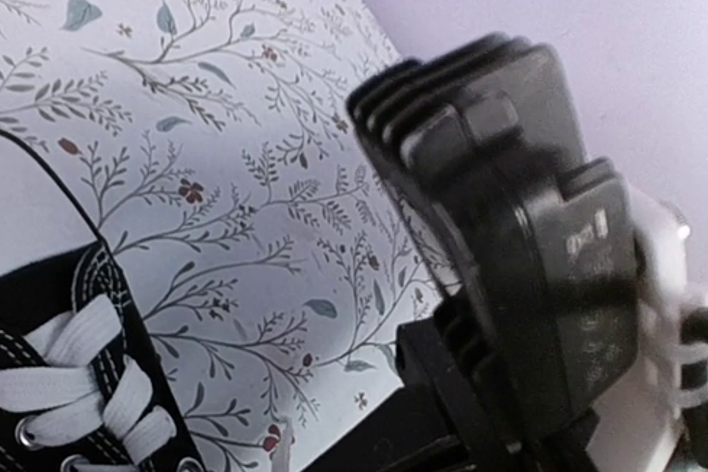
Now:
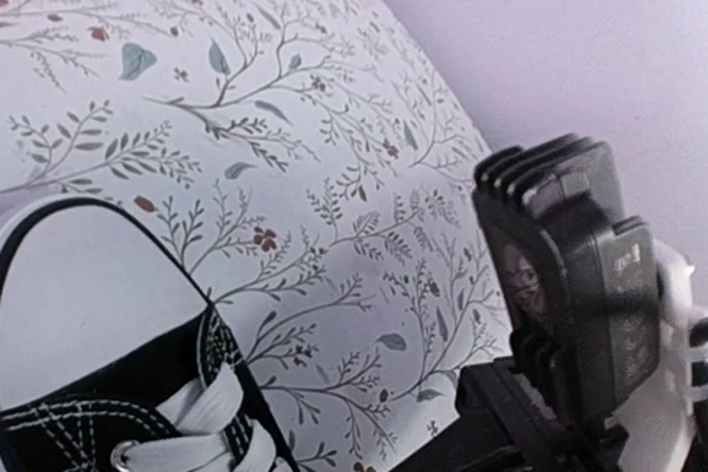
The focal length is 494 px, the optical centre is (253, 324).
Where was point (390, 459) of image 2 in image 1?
[310, 429]
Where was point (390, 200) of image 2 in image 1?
[333, 171]
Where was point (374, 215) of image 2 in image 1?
[313, 182]
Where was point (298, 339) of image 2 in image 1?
[217, 292]
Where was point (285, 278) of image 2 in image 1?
[209, 231]
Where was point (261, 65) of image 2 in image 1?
[210, 30]
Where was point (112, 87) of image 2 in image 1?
[52, 36]
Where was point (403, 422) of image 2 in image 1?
[327, 389]
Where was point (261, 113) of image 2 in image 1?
[203, 74]
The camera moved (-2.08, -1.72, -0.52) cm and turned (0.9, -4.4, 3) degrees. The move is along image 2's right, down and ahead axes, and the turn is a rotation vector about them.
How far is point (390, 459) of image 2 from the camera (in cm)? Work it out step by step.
Same point in image 1: (310, 429)
Lens distortion: too large to triangulate
Depth ≈ 23.5 cm
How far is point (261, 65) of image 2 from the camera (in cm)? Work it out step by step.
Same point in image 1: (210, 30)
Lens distortion: too large to triangulate
Depth ≈ 28.7 cm
